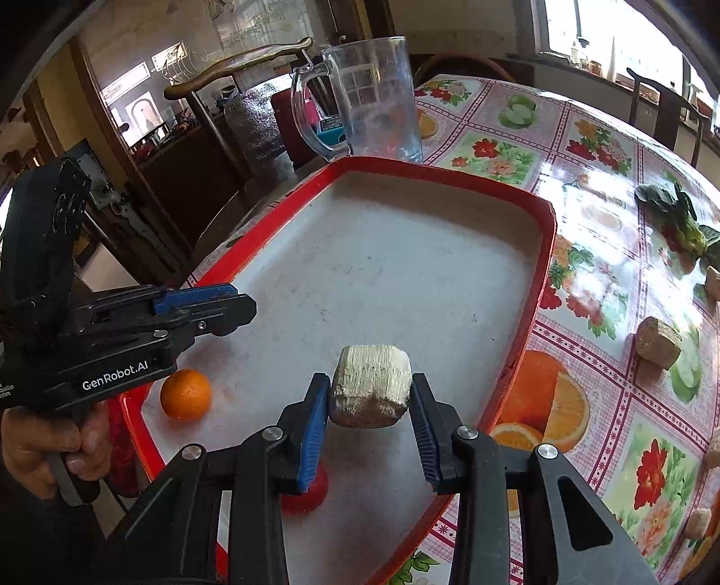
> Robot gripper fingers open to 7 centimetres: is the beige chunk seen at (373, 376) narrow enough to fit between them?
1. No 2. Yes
2
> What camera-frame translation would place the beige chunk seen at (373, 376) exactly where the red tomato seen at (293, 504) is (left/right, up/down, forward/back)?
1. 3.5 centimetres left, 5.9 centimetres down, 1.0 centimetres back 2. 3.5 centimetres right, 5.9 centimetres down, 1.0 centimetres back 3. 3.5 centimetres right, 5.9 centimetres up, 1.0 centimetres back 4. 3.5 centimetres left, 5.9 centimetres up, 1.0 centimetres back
1
